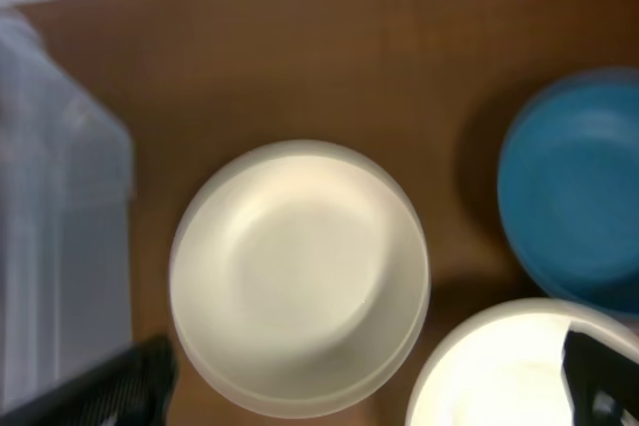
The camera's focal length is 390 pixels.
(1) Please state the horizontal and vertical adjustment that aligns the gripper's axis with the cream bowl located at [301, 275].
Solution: 5.5 centimetres to the left; 12.4 centimetres down
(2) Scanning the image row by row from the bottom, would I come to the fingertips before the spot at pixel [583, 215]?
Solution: yes
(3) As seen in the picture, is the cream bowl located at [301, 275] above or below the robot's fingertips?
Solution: above
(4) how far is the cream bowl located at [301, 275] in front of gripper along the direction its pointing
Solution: 21.8 centimetres
